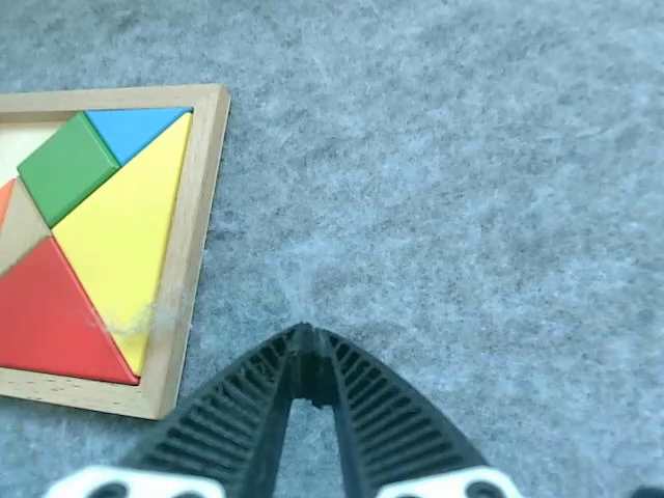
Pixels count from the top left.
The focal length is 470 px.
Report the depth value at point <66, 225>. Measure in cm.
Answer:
17.3 cm
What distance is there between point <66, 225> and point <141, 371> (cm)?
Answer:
6.4 cm
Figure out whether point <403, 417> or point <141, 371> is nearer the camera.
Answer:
point <403, 417>
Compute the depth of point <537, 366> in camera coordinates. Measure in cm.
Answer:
13.7 cm
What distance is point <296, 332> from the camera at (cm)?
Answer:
12.7 cm
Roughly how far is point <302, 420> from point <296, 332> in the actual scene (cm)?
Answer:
3.7 cm
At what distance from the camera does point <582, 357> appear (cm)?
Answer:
13.5 cm
